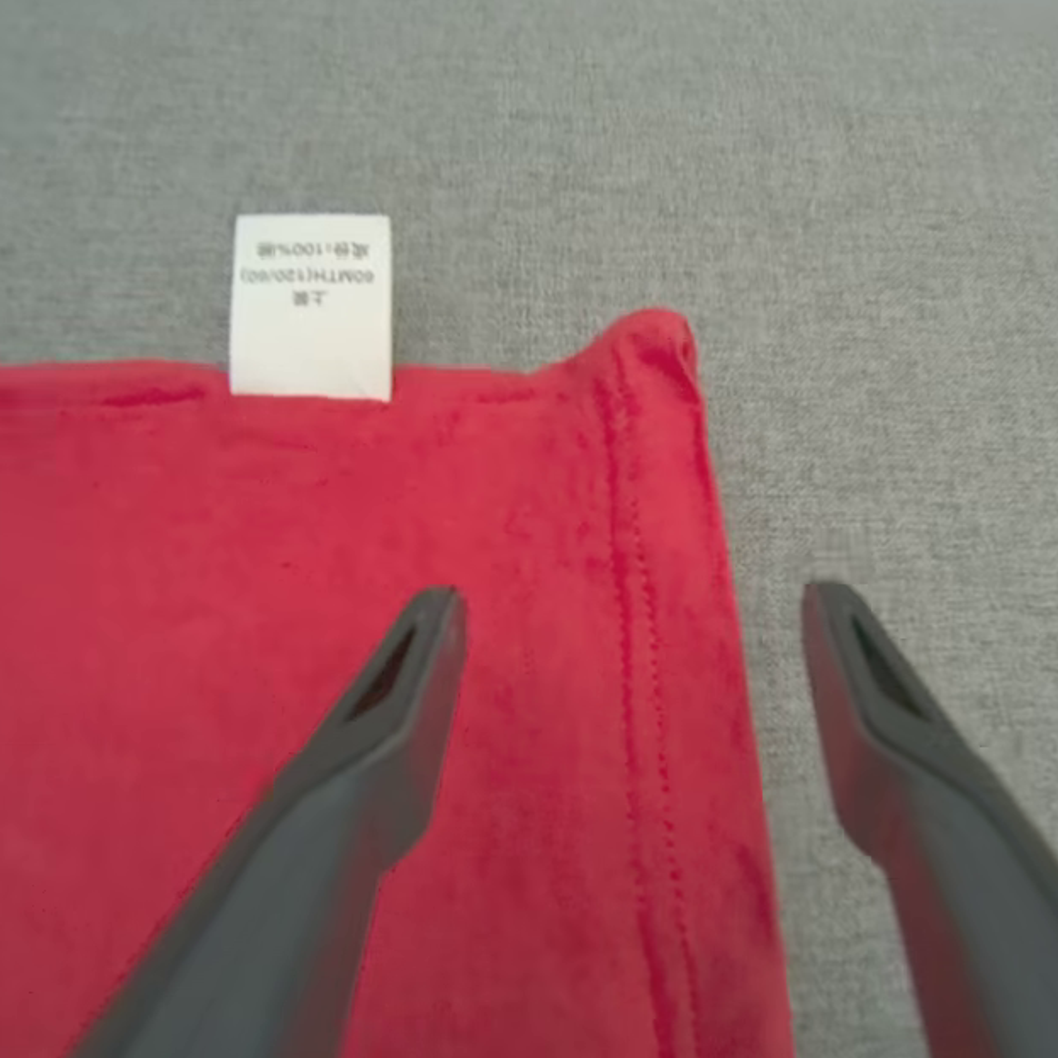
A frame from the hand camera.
The Euclidean distance from the care label to the side hem measures 3.5 inches.
Width-wise, the care label comes in at 1.0 inches.
The camera is separated from the care label by 5.6 inches.
